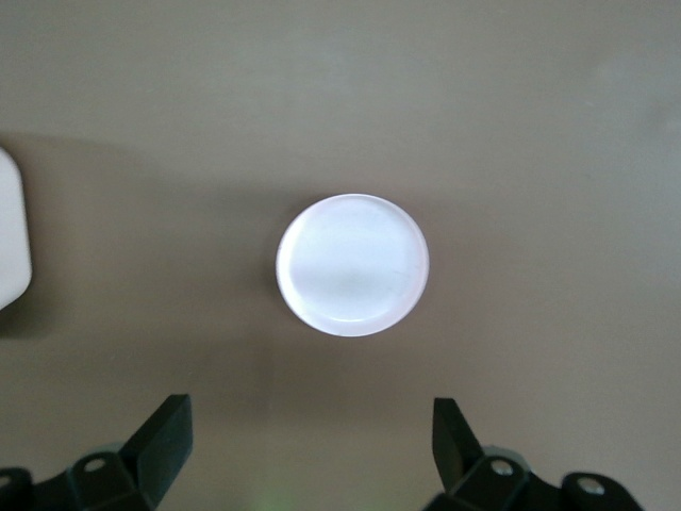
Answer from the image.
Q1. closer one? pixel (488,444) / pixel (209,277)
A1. pixel (209,277)

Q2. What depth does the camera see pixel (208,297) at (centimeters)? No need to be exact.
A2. approximately 53 centimeters

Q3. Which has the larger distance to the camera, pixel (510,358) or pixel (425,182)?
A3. pixel (510,358)

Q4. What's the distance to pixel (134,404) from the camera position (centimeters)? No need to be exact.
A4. approximately 57 centimeters

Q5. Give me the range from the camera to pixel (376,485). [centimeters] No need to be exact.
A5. approximately 63 centimeters

